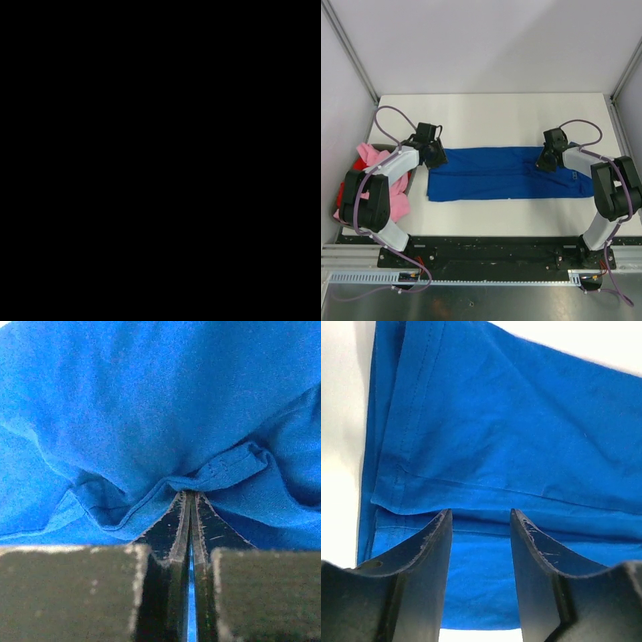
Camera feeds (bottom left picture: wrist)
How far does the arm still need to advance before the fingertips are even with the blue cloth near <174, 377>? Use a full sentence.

The forward offset of the blue cloth near <174, 377> from the gripper's fingertips along the tool axis is 26 mm.

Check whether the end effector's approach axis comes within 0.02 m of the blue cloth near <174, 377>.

Nope

